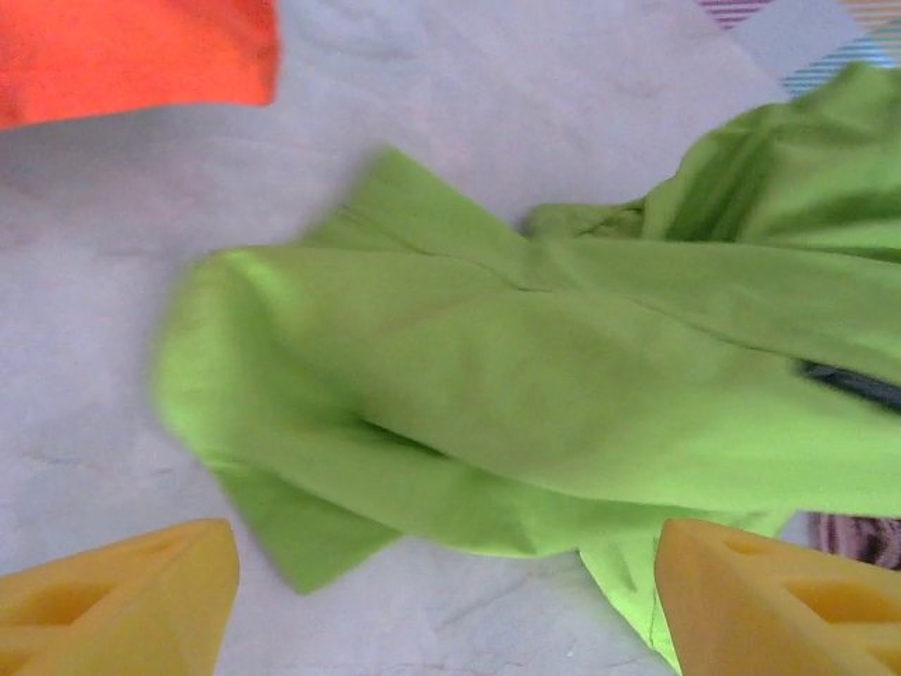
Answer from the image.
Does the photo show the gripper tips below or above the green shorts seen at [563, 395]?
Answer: below
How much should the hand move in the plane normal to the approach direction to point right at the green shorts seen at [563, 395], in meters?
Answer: 0.046 m to the right, 0.039 m down
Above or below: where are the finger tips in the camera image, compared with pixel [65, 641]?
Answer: above
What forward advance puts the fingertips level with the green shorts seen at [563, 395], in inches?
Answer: 4.4 in
